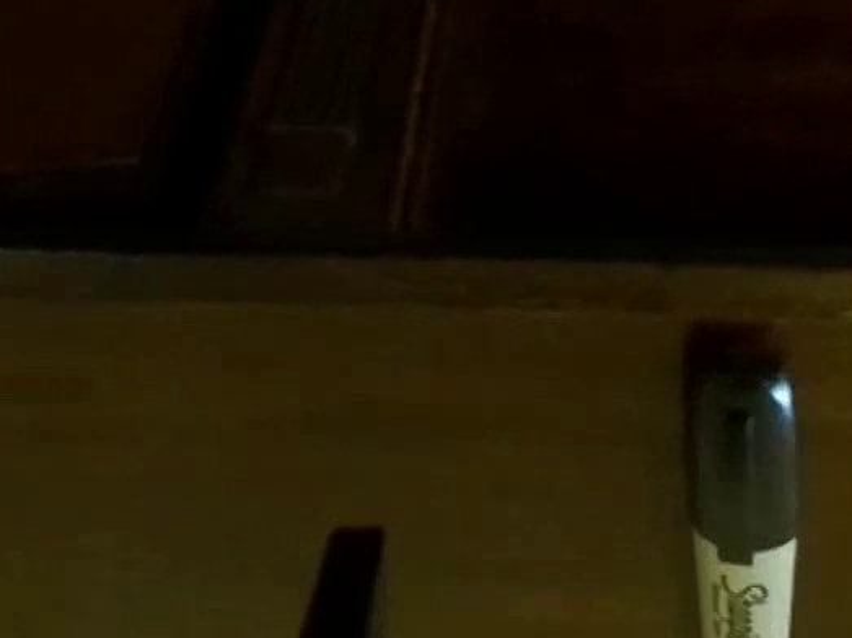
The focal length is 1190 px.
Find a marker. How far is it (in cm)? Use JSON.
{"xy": [738, 389], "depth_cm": 22.0}
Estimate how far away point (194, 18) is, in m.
0.27
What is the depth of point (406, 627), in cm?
31.5
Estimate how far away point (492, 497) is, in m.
0.26
